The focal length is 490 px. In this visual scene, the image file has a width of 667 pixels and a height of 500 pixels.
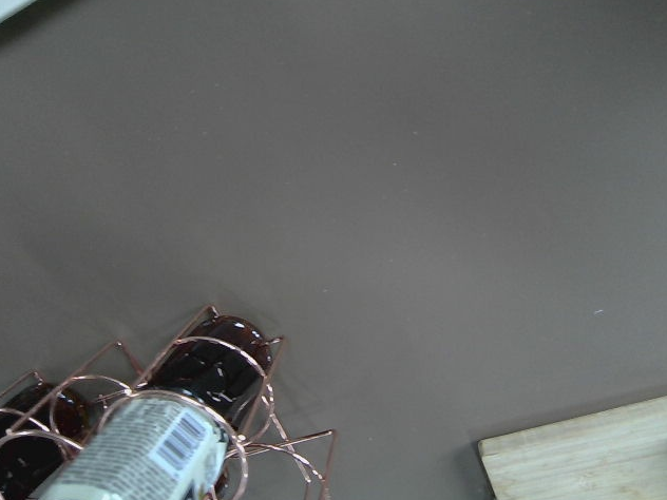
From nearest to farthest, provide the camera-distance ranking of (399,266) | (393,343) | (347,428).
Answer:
(399,266) → (393,343) → (347,428)

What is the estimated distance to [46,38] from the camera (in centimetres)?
29.9

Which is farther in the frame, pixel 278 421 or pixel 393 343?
pixel 278 421

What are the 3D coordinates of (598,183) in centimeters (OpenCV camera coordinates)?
(16.9, -4.3, 30.9)

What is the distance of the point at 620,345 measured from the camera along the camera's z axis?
1.165ft

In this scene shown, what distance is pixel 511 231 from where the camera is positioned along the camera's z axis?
327mm

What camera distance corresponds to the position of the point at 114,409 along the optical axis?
0.27 meters

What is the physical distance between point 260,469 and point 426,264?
24.4cm

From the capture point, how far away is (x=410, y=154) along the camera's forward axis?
0.31 m

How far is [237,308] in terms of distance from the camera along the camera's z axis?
0.37m

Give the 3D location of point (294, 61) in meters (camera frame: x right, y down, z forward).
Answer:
(-0.023, -0.114, 0.294)

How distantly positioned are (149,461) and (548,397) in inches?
11.56

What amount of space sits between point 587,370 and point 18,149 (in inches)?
17.16

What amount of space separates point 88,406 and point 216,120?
273mm

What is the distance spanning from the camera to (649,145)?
0.976 feet

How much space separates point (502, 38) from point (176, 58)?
0.19m

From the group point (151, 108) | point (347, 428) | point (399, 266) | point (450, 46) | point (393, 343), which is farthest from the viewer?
point (347, 428)

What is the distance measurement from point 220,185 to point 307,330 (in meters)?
0.13

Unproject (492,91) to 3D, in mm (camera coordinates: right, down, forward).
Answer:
(95, -95, 292)

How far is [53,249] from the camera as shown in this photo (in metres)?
0.36

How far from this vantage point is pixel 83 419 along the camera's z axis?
405 mm

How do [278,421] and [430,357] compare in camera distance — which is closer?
[430,357]

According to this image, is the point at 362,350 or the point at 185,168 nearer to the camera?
the point at 185,168
